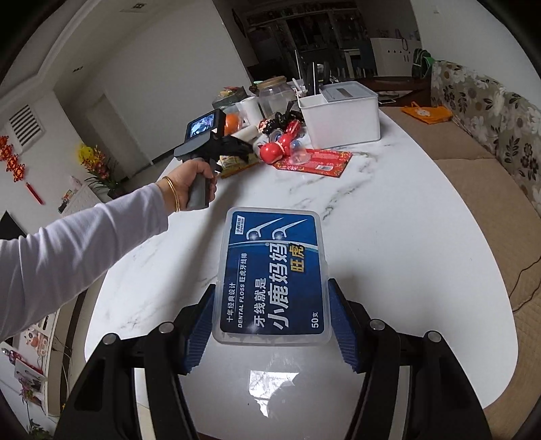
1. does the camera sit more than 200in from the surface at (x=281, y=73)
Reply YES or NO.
NO
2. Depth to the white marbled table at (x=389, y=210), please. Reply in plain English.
I'd say 10.7in.
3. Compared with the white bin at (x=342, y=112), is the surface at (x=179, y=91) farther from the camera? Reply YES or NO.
YES
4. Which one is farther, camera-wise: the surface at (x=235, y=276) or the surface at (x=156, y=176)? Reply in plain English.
The surface at (x=156, y=176) is the farther one.
